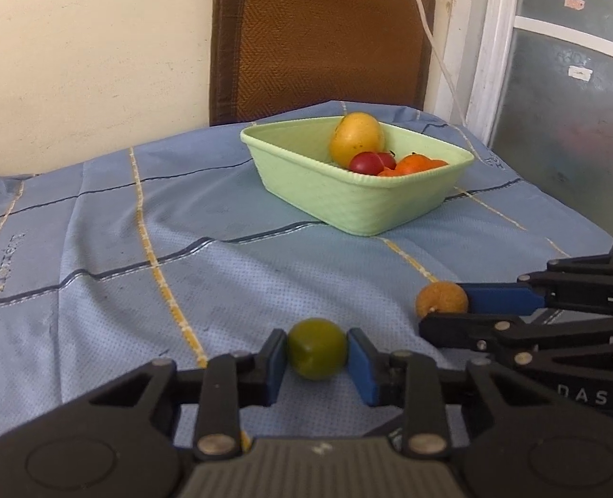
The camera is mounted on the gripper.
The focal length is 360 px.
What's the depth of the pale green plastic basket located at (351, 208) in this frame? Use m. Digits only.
0.243
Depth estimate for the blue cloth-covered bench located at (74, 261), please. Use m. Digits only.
0.202
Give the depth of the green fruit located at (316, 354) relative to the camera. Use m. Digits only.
0.137
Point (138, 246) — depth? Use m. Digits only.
0.231
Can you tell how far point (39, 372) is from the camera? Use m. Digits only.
0.134
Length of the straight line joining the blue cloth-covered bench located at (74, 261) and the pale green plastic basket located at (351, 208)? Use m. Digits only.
0.195
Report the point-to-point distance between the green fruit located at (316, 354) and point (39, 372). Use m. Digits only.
0.140
